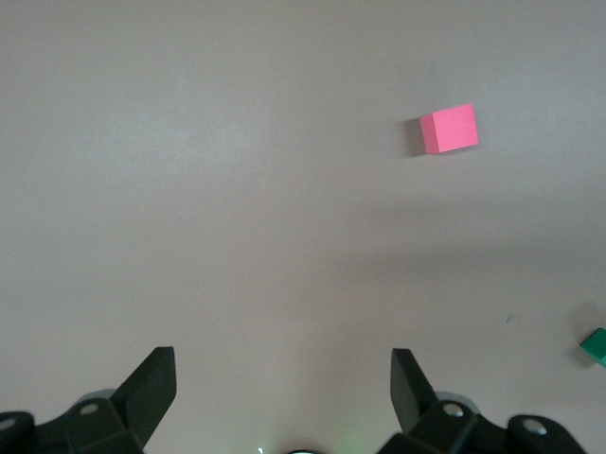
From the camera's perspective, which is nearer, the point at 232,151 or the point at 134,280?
the point at 232,151

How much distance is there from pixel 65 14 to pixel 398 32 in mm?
512

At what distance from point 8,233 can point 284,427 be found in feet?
1.962

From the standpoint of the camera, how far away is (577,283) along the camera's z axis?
63.7 cm

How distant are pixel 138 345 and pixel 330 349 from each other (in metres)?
0.347

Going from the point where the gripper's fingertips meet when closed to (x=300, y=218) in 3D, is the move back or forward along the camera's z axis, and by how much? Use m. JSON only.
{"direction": "forward", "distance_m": 0.452}

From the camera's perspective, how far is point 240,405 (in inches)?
26.79

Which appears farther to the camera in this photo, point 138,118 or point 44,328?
point 44,328

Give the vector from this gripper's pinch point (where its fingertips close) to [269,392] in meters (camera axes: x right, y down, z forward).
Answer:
(-0.057, 0.236, 0.511)

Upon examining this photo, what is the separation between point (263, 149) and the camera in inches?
23.48

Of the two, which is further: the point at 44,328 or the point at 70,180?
the point at 44,328

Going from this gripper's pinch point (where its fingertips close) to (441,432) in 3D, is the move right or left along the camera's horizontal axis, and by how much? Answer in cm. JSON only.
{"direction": "right", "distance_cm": 4.6}

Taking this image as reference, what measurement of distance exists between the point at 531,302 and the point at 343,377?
36.1 cm

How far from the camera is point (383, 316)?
648mm

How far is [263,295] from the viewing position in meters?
0.641

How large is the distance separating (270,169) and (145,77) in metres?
0.244

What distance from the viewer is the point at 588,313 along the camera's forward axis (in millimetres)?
647

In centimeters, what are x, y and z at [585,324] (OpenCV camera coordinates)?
(50.1, 16.8, 65.1)

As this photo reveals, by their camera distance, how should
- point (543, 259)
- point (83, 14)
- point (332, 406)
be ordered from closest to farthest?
point (83, 14)
point (543, 259)
point (332, 406)

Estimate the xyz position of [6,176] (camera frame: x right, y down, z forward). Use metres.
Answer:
(-0.497, -0.091, 0.603)

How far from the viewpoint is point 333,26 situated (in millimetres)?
563

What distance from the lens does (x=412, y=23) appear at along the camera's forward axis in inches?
22.12

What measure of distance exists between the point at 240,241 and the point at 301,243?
4.11 inches

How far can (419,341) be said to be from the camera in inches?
25.88

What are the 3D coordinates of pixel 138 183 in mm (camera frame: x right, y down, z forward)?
(-277, -78, 606)

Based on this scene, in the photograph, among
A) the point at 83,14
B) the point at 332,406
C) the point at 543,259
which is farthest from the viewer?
the point at 332,406

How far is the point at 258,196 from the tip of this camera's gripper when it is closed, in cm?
46.7
